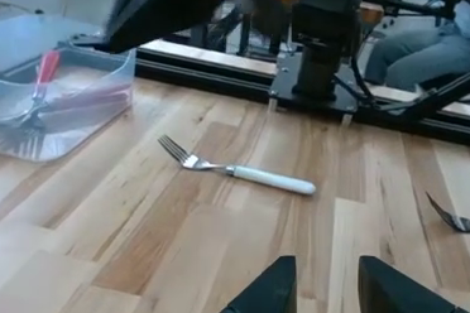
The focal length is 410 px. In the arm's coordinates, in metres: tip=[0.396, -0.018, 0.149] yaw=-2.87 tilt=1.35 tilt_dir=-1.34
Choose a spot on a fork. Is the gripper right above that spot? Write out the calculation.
Fork: pixel (289, 183)
Spot straight below the gripper: below the picture
Gap right in the picture ≈ 0.008 m
Gap up in the picture ≈ 0.282 m
Picture right, in the arm's axes = (cos(yaw), sin(yaw)) = (cos(-2.87), sin(-2.87)) = (-0.963, -0.268)
Picture up, in the arm's axes = (-sin(yaw), cos(yaw)) = (0.268, -0.963)
Move = gap right × picture right + gap up × picture up = 0.008 × (-0.963, -0.268) + 0.282 × (0.268, -0.963) = (0.068, -0.274) m
Goal = tip + move = (0.396, -0.018) + (0.068, -0.274) = (0.464, -0.292) m
Length of the move = √(0.068² + (-0.274)²) = 0.282 m
Lined up (within 0.02 m)? 0.282 ≥ 0.02, so no
